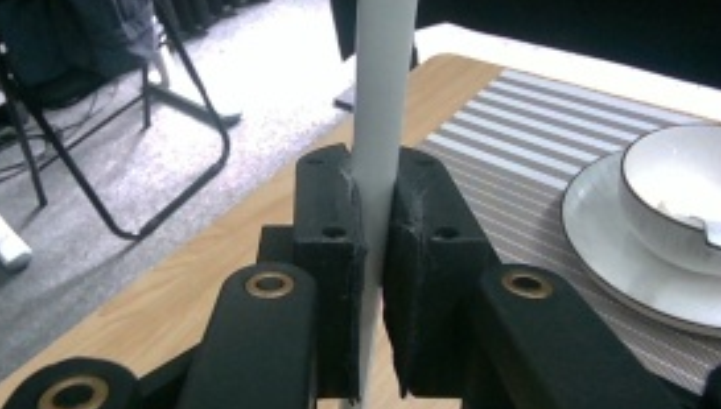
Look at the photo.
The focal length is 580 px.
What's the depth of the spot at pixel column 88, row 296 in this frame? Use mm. Approximately 1318 mm.
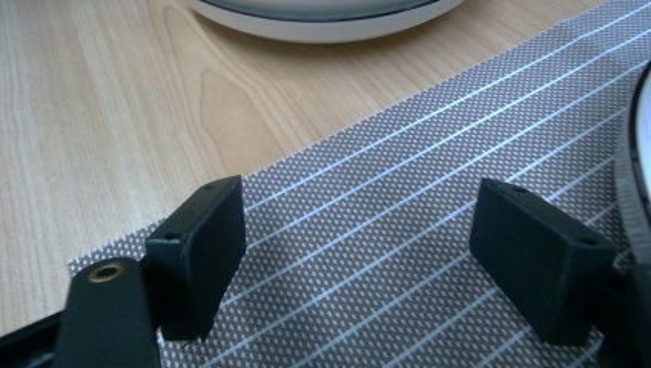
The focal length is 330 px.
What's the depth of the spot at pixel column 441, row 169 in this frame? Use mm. Approximately 122 mm.
